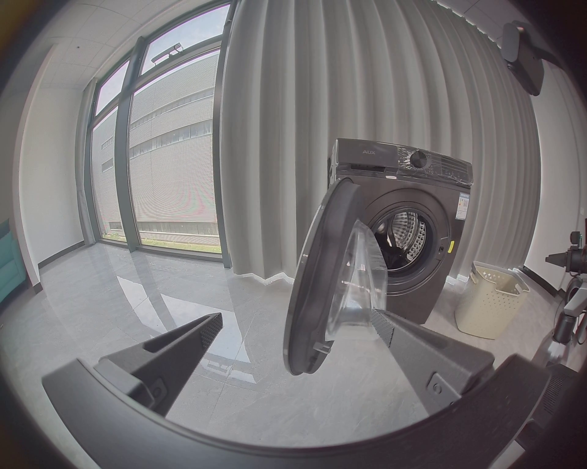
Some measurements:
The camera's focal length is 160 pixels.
**Question:** What depth does the camera see the open door at column 318, row 275 at in m?
**Answer:** 0.192

**Question:** From this vantage point, how far off is the surface at column 245, row 252 in m?
**Answer:** 1.116

**Question:** For the log: distance between the surface at column 234, row 161 and the open door at column 318, row 275 in m?
**Answer:** 0.961

**Question:** Work out how far the surface at column 400, row 305 is from the camera's viewpoint. Measure in m.
**Answer:** 0.619

**Question:** Has the surface at column 299, row 180 got more than 0.6 meters of space between it and the camera? Answer yes or no.
**Answer:** yes

**Question:** how far away is the surface at column 283, row 187 from the camera in this shot
Measure in m.
**Answer:** 0.943

**Question:** camera distance: the surface at column 156, row 256 less than the surface at column 234, row 161? Answer yes or no.
**Answer:** no

**Question:** How far would I have to move to get from the surface at column 299, row 180 to the surface at column 283, row 187 in a straight line in m?
**Answer:** 0.107

